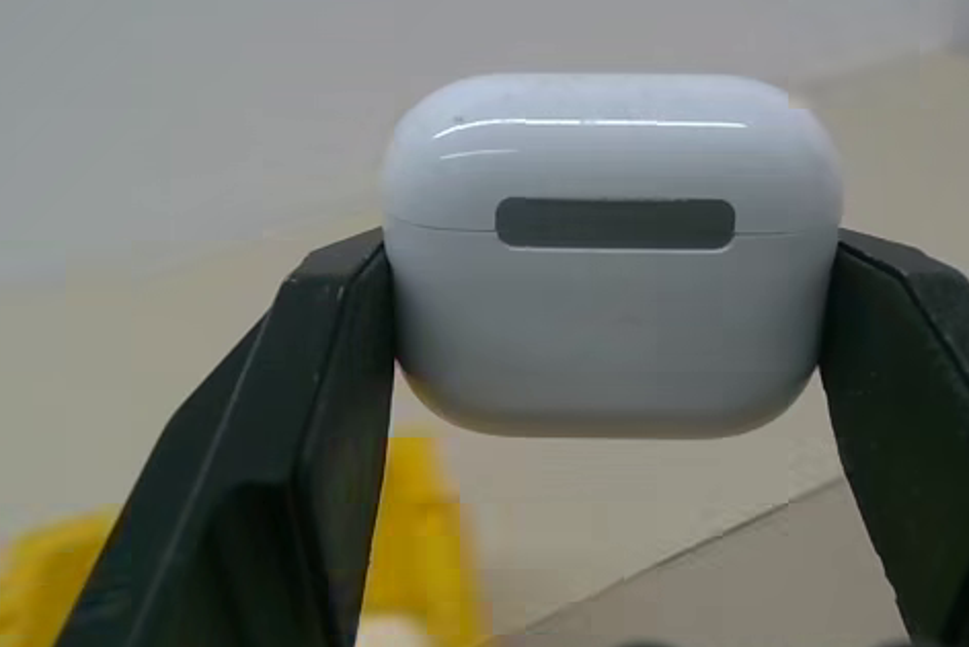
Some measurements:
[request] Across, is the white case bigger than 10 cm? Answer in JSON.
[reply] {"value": false}
